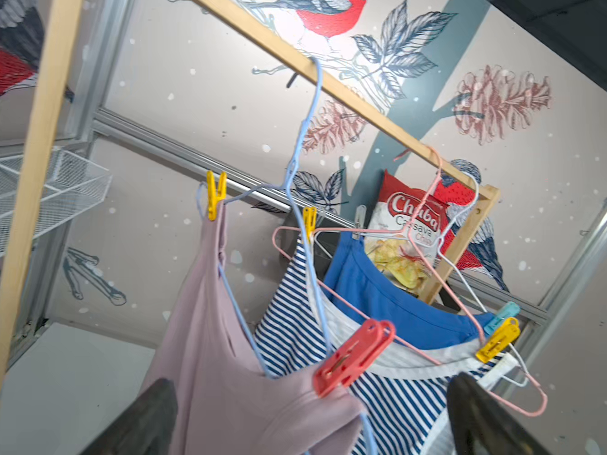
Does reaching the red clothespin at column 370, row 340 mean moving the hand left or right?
right
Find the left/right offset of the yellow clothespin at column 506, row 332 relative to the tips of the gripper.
right: 22.5 cm
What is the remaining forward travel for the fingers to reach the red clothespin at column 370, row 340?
5.8 cm
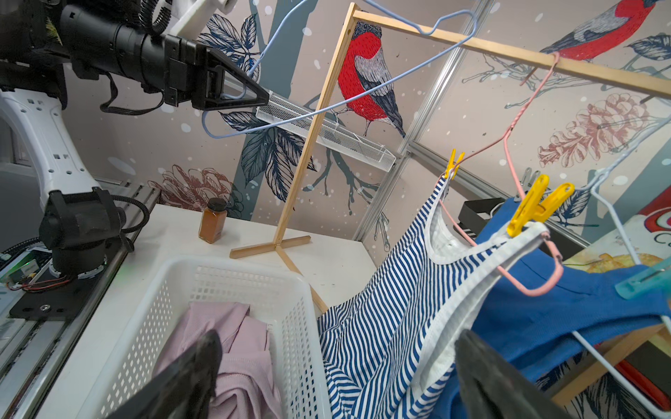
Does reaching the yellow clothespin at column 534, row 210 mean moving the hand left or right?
right
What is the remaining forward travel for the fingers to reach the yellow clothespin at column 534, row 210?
11.7 cm
